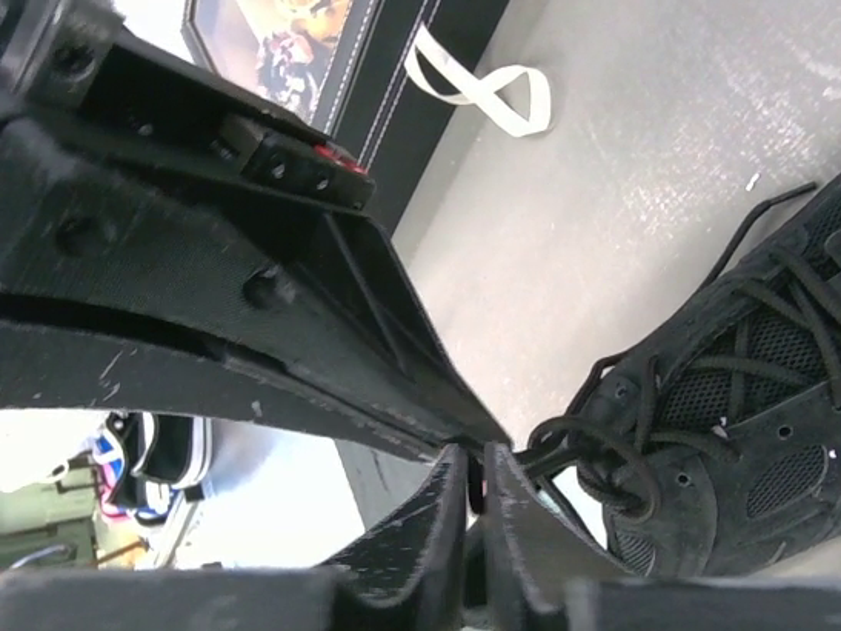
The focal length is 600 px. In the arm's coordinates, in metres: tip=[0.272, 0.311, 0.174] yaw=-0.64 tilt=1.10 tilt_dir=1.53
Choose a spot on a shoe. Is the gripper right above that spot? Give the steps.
Shoe: pixel (801, 411)
Going straight down, the gripper lands at: (597, 437)
Gap right in the picture ~ 0.049 m
Gap up in the picture ~ 0.011 m
Picture right, in the arm's axes = (cos(yaw), sin(yaw)) = (cos(-0.64), sin(-0.64)) = (0.802, -0.597)
Picture up, in the arm's axes = (-sin(yaw), cos(yaw)) = (0.597, 0.802)
Move = gap right * picture right + gap up * picture up = 0.049 * (0.802, -0.597) + 0.011 * (0.597, 0.802) = (0.046, -0.020) m
Goal = tip + move = (0.272, 0.311) + (0.046, -0.020) = (0.318, 0.291) m
Length of the move = sqrt(0.046**2 + (-0.020)**2) = 0.050 m
Lined up (within 0.02 m)? 0.050 >= 0.02, so no
